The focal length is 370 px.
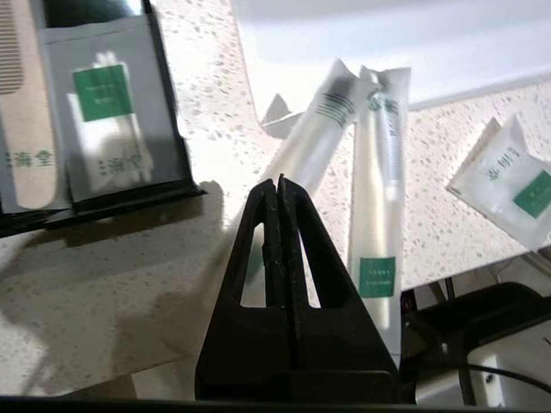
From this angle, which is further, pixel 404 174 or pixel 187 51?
pixel 404 174

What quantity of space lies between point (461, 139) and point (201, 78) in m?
0.20

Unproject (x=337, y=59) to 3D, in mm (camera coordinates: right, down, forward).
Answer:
(41, -100, 260)

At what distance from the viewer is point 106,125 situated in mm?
211

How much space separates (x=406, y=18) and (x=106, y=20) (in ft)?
0.66

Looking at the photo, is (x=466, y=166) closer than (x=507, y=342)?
Yes

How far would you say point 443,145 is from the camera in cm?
28.6

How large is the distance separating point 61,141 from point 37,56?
0.05 m

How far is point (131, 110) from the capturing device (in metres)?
0.21

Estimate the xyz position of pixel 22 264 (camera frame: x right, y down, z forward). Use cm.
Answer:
(-15.6, 3.5, 21.7)

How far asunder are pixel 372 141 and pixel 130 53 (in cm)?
16.8

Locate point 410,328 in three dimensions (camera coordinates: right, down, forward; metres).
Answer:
(0.182, 0.167, 0.523)

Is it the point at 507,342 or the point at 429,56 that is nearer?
the point at 429,56

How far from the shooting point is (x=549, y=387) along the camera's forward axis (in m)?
0.34

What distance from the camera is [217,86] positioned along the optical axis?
0.810 feet

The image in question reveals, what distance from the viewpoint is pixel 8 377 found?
21.9cm

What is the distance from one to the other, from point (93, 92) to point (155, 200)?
0.233 feet

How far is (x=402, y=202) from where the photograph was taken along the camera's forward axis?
279 millimetres

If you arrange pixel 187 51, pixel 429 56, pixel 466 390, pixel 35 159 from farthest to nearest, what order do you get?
pixel 466 390, pixel 429 56, pixel 187 51, pixel 35 159

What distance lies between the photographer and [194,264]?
0.800ft

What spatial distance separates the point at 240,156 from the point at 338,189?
0.07 m

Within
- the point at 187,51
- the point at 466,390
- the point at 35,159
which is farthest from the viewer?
the point at 466,390

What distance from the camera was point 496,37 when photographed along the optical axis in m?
0.29
